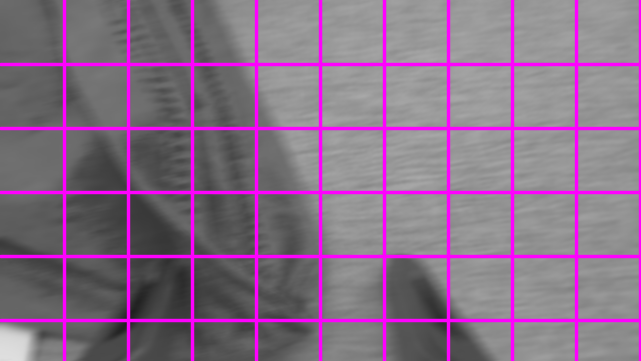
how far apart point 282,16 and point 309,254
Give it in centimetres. 7.4 centimetres
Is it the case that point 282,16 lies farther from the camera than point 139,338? Yep
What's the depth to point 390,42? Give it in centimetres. 13.7 centimetres
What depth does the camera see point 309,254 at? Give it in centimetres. 10.0 centimetres
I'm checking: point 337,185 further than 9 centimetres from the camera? Yep
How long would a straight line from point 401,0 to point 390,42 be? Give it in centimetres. 1.7 centimetres
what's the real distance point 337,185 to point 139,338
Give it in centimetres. 5.3 centimetres
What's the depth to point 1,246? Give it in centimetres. 10.0 centimetres
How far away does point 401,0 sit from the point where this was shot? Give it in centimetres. 14.6 centimetres
